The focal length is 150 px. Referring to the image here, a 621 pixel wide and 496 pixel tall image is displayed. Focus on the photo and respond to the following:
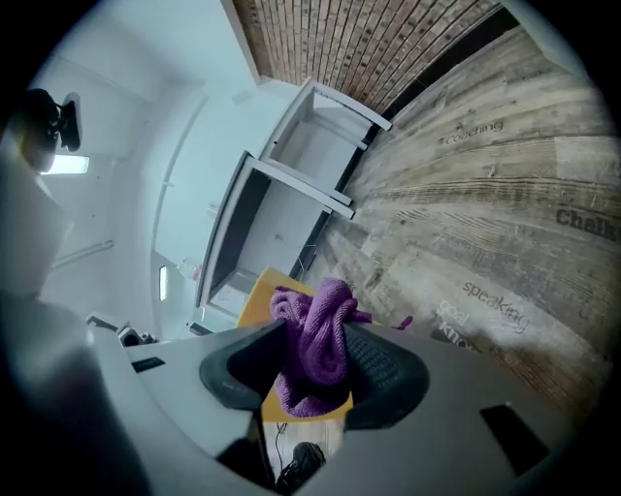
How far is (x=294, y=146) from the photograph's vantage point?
4.332ft

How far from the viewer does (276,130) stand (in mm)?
838

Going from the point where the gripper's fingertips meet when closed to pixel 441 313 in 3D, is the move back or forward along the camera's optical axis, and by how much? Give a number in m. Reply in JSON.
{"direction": "forward", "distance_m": 0.087}

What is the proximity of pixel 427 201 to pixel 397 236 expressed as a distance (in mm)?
133

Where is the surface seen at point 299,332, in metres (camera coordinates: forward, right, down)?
(0.094, -0.011, 0.059)

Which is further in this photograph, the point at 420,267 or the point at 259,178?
the point at 259,178

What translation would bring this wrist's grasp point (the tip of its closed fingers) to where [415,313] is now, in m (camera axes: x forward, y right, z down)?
(0.138, 0.209, 0.076)

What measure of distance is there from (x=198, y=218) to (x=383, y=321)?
1995 millimetres

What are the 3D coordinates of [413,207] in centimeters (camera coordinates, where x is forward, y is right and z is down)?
(38.5, 29.9, -12.4)

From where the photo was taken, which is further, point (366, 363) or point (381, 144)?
point (381, 144)

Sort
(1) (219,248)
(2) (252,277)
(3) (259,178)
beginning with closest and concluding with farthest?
(1) (219,248) → (3) (259,178) → (2) (252,277)

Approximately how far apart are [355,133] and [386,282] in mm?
1587

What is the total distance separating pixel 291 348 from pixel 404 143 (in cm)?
93.8

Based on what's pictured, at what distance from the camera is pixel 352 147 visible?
1.401m

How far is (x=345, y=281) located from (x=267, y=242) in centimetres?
123.7

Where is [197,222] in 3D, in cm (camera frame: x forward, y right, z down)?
(146.5, -140.4, -31.8)

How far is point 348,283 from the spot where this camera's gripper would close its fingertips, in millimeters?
478

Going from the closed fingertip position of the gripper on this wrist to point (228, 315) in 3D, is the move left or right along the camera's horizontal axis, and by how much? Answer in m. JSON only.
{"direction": "left", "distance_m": 0.666}

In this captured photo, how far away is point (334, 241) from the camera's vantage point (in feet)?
3.275

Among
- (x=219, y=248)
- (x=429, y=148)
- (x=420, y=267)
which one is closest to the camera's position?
(x=420, y=267)

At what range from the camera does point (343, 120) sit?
1207 mm

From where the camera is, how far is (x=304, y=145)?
1336 millimetres

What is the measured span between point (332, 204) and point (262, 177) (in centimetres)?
65.8

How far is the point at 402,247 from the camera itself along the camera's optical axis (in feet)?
1.215

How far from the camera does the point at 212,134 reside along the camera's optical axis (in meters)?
1.208

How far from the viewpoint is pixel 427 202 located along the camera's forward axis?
0.335m

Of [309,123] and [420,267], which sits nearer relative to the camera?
[420,267]
